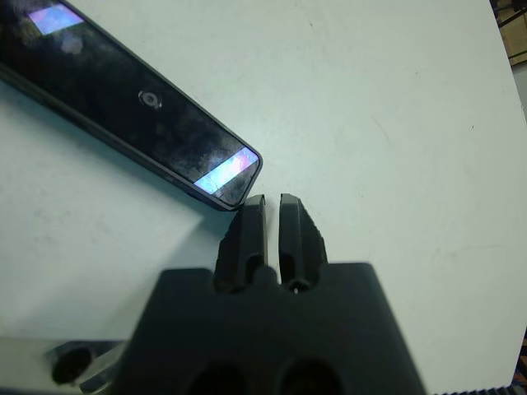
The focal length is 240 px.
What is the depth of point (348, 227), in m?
0.148
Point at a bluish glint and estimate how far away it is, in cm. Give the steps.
Location: (244, 158)
Opposite edges: (202, 188), (252, 151)
Span in pixels = √((252 - 202)² + (188 - 151)²) = 62 px
Actual span ≈ 2.5 cm
Distance = focal length × actual span / span in pixels = 240 × 2.5 / 62 = 9.7 cm
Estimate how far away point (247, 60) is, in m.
0.116
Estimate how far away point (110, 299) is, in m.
0.084
